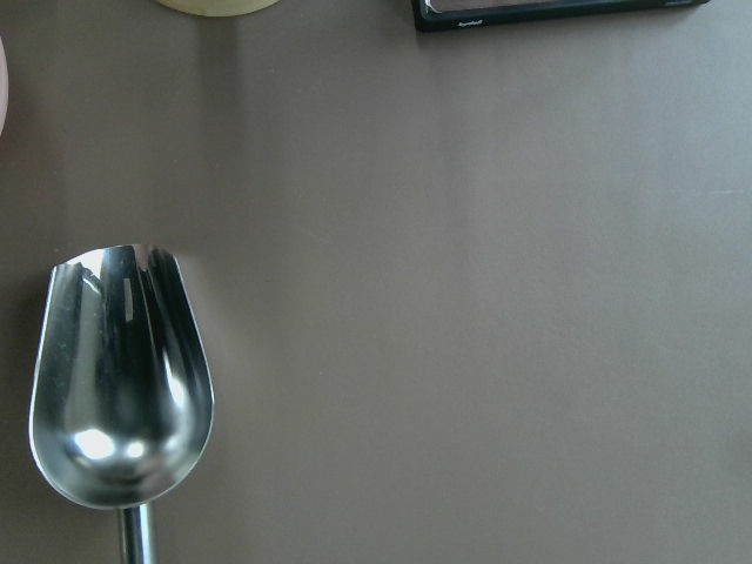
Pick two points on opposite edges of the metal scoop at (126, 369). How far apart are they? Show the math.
Real size ≈ 14.7 cm
Edges: (110, 508), (141, 245)
Size in pixels = √((141 − 110)² + (508 − 245)²) = 265 px
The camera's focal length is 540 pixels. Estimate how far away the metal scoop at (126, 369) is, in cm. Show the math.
Distance = focal length × real size / size in pixels = 540 × 14.7 / 265 = 30.0 cm
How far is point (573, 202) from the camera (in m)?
0.36
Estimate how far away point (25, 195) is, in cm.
32.7
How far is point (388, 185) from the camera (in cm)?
35.2
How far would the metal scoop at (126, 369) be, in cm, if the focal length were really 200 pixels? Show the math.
Distance = focal length × real size / size in pixels = 200 × 14.7 / 265 = 11.1 cm
